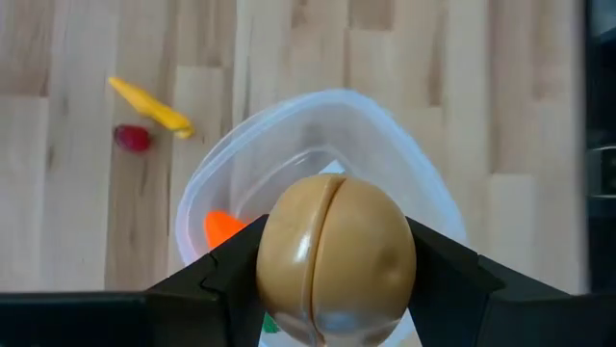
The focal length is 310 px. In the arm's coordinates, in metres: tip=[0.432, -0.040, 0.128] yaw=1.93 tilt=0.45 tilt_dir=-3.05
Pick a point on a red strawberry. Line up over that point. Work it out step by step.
Red strawberry: at (131, 135)
Where the gripper would land: (339, 230)
Error right in the picture ≈ -0.124 m
Error up in the picture ≈ 0.057 m
Picture right, in the arm's axes = (cos(yaw), sin(yaw)) = (cos(1.93), sin(1.93)) = (-0.352, 0.936)
Picture up, in the arm's axes = (-sin(yaw), cos(yaw)) = (-0.936, -0.352)
Move = error right * picture right + error up * picture up = -0.124 * (-0.352, 0.936) + 0.057 * (-0.936, -0.352) = (-0.010, -0.136) m
New position = tip + move = (0.432, -0.040) + (-0.010, -0.136) = (0.422, -0.176) m
Length of the move = sqrt((-0.010)^2 + (-0.136)^2) = 0.136 m
Already lined up (within 0.02 m)? 0.136 >= 0.02, so no
